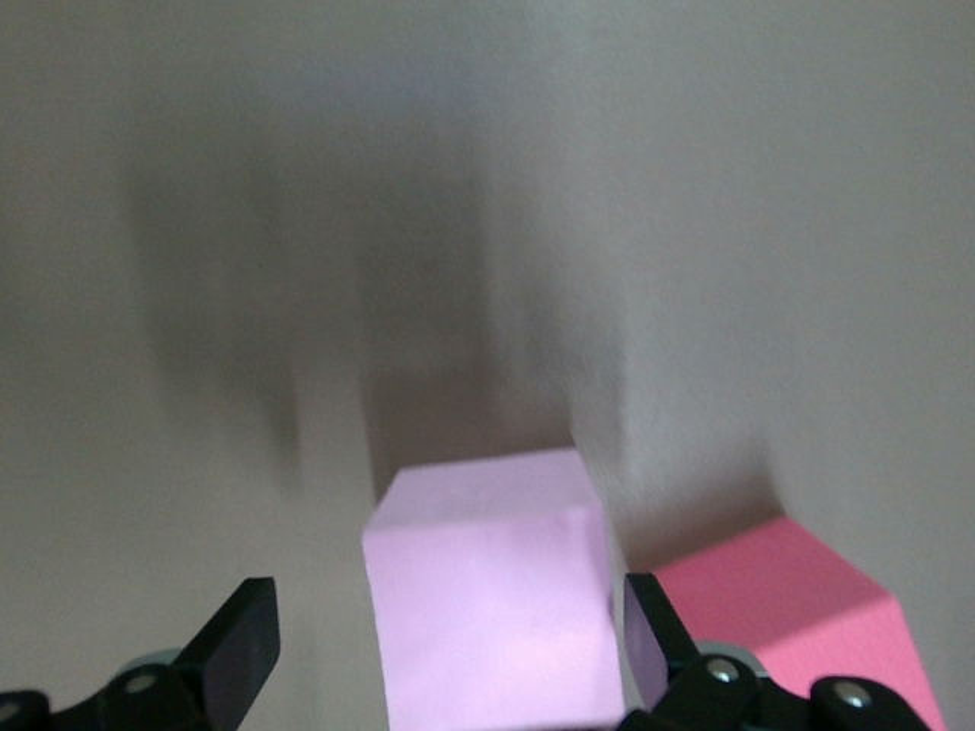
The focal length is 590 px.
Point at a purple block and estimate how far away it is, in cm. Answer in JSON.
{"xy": [485, 549], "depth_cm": 14.2}
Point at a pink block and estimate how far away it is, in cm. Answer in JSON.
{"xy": [773, 593], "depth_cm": 17.2}
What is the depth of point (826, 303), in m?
0.20
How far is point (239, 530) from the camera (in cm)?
20.7
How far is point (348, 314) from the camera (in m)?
0.20
